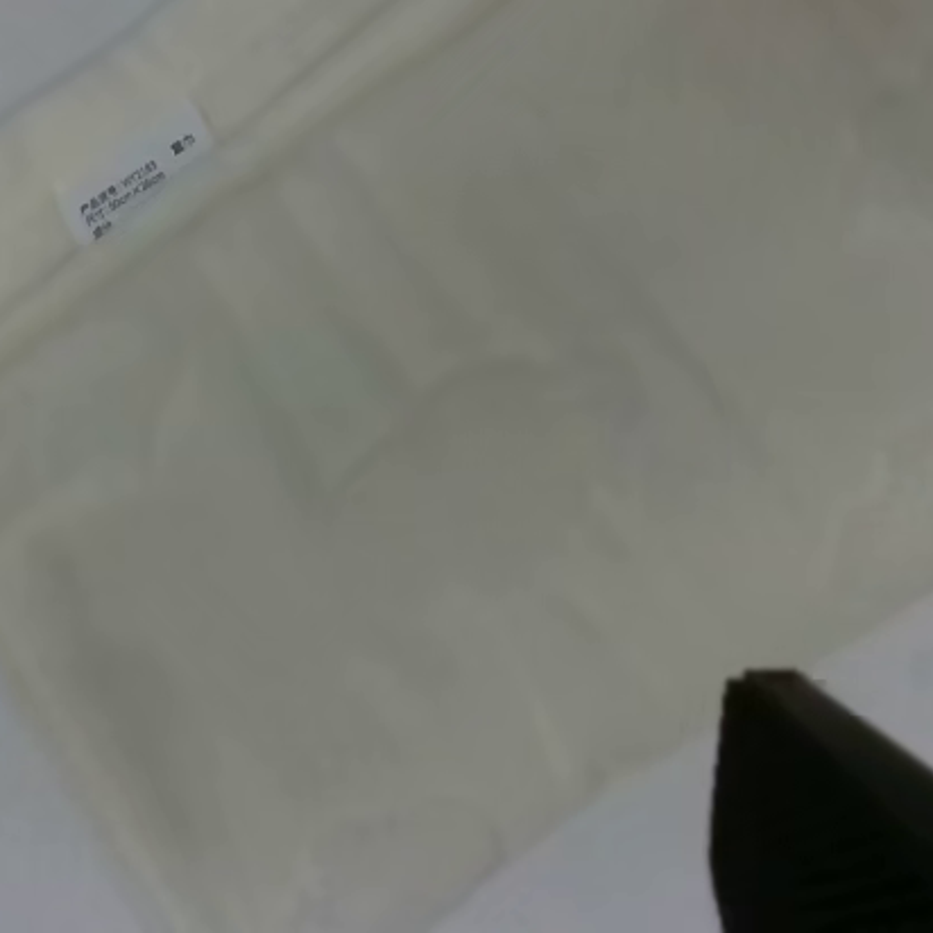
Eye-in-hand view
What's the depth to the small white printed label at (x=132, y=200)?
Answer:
23.2 centimeters
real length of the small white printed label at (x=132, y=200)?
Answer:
2.9 centimeters
